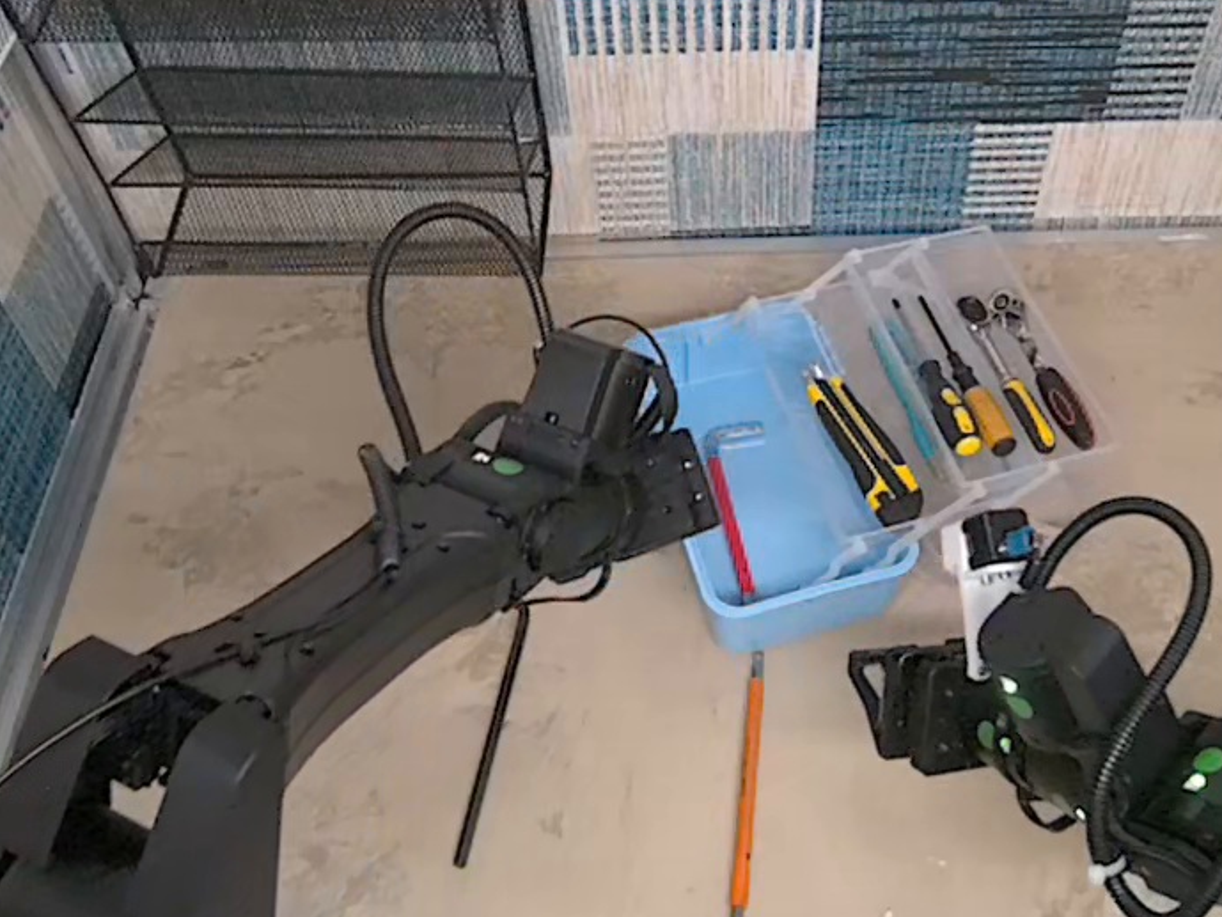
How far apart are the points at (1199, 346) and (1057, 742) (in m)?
0.605
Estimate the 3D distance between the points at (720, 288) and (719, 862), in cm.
50.6
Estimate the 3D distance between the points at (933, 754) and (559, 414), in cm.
28.2
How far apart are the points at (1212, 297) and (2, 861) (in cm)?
104.0
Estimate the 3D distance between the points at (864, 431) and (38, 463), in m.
0.688
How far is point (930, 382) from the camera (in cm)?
98.7
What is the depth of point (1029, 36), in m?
1.118
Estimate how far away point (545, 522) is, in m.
0.660
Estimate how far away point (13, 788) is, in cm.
47.7
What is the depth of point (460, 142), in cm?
118.1
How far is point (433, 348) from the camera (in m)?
1.167
